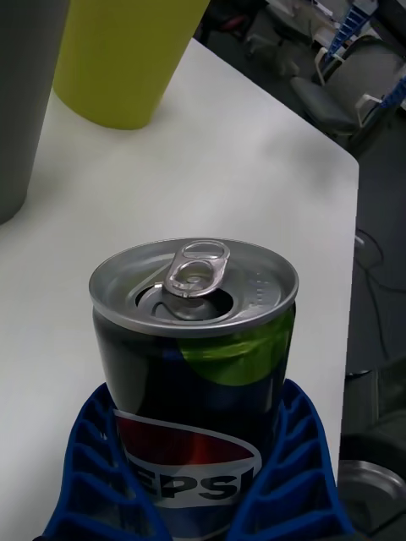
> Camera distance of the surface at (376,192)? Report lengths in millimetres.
3048 mm
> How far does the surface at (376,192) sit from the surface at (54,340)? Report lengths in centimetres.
335.8 cm
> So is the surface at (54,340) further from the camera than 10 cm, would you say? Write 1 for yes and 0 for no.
1
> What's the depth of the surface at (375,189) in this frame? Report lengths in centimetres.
306.2 cm
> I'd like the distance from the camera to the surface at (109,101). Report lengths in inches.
18.2 in
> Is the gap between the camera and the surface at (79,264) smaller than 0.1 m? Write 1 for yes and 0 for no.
0
